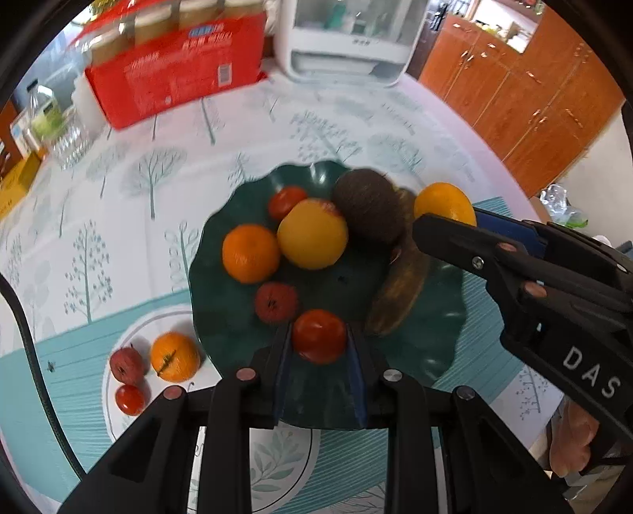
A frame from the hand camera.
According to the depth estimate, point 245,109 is 0.298 meters from the camera.
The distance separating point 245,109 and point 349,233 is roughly 0.266 meters.
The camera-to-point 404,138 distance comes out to 0.317 meters.
